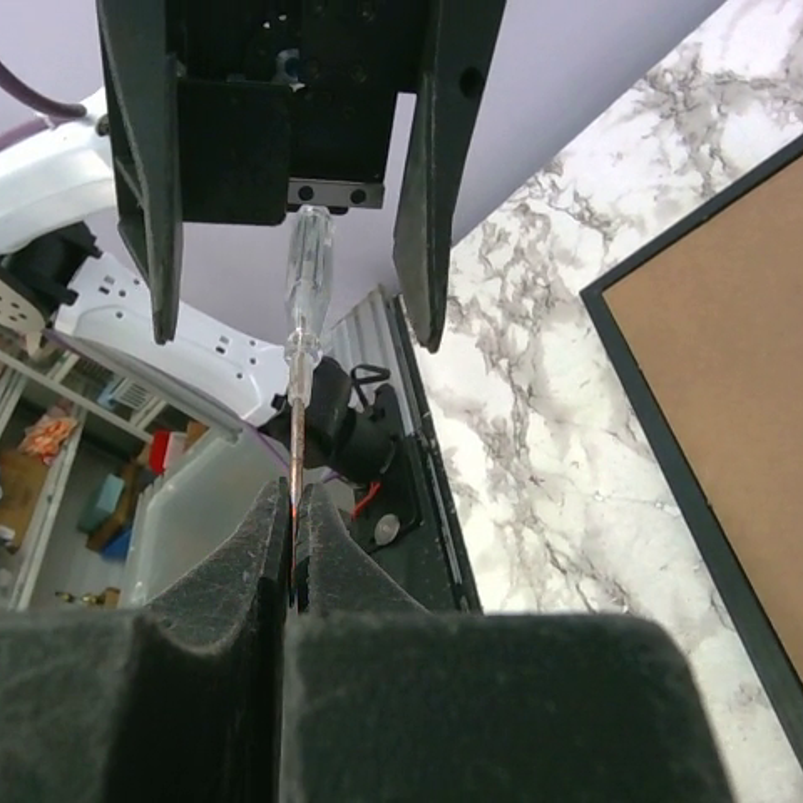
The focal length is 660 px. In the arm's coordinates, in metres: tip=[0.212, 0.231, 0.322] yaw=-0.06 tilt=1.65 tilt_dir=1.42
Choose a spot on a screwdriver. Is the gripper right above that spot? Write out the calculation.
Screwdriver: at (310, 268)
Where the gripper would land: (796, 789)
Gap right in the picture: about 0.014 m, after correcting for the viewing angle (in raw pixels, the point is left of the landing spot)
Gap up in the picture: about 0.065 m
Picture right, in the arm's axes = (cos(yaw), sin(yaw)) = (cos(-0.06), sin(-0.06)) = (0.998, -0.060)
Picture up, in the arm's axes = (-sin(yaw), cos(yaw)) = (0.060, 0.998)
Move = gap right * picture right + gap up * picture up = 0.014 * (0.998, -0.060) + 0.065 * (0.060, 0.998) = (0.018, 0.064) m
Goal = tip + move = (0.212, 0.231) + (0.018, 0.064) = (0.230, 0.295) m
Distance to move = sqrt(0.018^2 + 0.064^2) = 0.066 m
Lined up (within 0.02 m)? 0.066 >= 0.02, so no
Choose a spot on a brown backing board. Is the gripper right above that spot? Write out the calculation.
Brown backing board: at (736, 322)
Where the gripper would land: (796, 789)
Gap right in the picture: about 0.096 m, after correcting for the viewing angle (in raw pixels, the point is left of the landing spot)
Gap up in the picture: about 0.258 m
Picture right, in the arm's axes = (cos(yaw), sin(yaw)) = (cos(-0.06), sin(-0.06)) = (0.998, -0.060)
Picture up, in the arm's axes = (-sin(yaw), cos(yaw)) = (0.060, 0.998)
Move = gap right * picture right + gap up * picture up = 0.096 * (0.998, -0.060) + 0.258 * (0.060, 0.998) = (0.111, 0.252) m
Goal = tip + move = (0.212, 0.231) + (0.111, 0.252) = (0.323, 0.483) m
Distance to move = sqrt(0.111^2 + 0.252^2) = 0.275 m
Lined up (within 0.02 m)? 0.275 >= 0.02, so no
